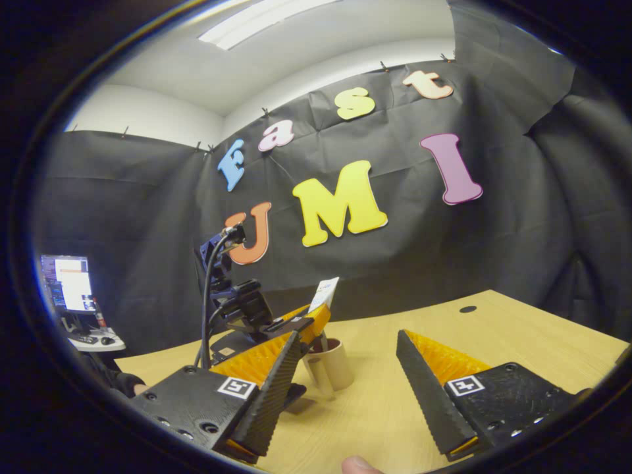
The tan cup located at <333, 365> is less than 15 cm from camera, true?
no

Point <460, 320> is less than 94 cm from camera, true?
yes

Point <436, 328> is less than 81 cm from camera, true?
yes

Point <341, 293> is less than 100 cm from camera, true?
yes

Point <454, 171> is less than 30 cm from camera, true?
no

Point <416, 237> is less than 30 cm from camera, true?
no

